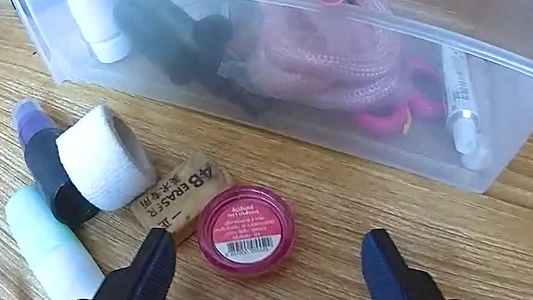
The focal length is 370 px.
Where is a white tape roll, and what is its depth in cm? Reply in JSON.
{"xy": [102, 160], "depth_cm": 12.4}
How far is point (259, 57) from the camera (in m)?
0.136
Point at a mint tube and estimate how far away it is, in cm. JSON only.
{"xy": [52, 251], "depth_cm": 12.3}
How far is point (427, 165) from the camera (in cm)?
14.6
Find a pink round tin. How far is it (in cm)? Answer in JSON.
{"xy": [244, 231], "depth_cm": 13.1}
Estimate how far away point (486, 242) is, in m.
0.130
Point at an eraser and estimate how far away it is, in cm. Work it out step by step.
Pixel: (180, 194)
Endpoints: (151, 228), (217, 162)
Size in pixels = √((217 − 151)² + (228 − 162)²) = 93 px
True size ≈ 3.8 cm
Depth = focal length × true size ÷ size in pixels = 370 × 3.8 ÷ 93 = 15.1 cm
